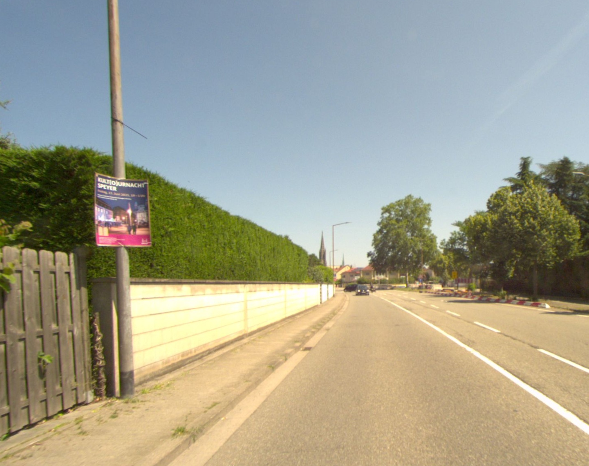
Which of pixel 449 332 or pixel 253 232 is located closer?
pixel 449 332

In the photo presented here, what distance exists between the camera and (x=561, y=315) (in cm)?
1243

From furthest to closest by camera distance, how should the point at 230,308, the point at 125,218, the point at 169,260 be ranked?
the point at 230,308 > the point at 169,260 > the point at 125,218

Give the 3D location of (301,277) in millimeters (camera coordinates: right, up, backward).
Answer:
(597, -2712, -22739)

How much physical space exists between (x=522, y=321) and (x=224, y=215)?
10.5m

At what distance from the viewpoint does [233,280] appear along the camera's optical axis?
1213 cm

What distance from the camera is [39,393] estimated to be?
4474 millimetres

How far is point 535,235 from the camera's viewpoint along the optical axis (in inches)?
922

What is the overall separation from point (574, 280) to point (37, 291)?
1270 inches

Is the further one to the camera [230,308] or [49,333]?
[230,308]

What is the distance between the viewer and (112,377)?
5.03 metres

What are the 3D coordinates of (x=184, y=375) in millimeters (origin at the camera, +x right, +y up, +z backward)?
(-1884, -2565, -6982)

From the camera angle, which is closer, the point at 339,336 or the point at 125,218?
the point at 125,218

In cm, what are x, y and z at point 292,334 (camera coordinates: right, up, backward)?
(2, -326, -1190)

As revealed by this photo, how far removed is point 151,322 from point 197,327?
5.08 feet

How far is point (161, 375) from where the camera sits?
6.44 meters

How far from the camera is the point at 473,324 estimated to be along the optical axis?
11477 mm

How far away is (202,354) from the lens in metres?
7.90

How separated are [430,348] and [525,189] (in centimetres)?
2431

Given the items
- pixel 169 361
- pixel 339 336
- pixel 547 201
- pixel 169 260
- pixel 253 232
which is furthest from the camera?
pixel 547 201

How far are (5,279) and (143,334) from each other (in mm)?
2152

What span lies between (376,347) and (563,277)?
28134mm

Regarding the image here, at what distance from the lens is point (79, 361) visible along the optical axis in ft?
16.6
